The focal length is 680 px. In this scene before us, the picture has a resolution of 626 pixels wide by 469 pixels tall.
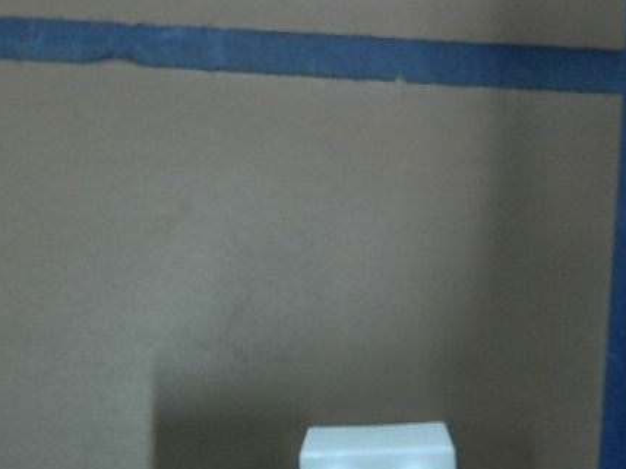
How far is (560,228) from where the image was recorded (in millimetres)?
155

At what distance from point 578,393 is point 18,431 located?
0.441 ft

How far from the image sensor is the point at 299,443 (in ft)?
0.53

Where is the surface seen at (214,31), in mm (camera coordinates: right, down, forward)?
(-23, -48, 163)

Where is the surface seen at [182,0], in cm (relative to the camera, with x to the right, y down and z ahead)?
(-3.1, -5.5, 16.3)

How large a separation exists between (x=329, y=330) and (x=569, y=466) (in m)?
0.07

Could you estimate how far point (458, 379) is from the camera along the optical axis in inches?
6.19

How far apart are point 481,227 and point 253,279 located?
0.06m

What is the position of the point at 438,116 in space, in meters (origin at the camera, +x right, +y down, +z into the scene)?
(0.029, -0.028, 0.157)

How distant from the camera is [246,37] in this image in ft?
0.53

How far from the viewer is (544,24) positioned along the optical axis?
155 mm

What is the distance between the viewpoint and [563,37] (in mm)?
154

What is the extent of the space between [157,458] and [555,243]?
4.24 inches

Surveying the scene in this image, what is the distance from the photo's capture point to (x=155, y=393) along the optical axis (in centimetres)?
16.5

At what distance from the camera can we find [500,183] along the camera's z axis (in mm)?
156

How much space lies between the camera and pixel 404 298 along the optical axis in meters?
0.16

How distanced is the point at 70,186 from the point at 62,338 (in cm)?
3.7
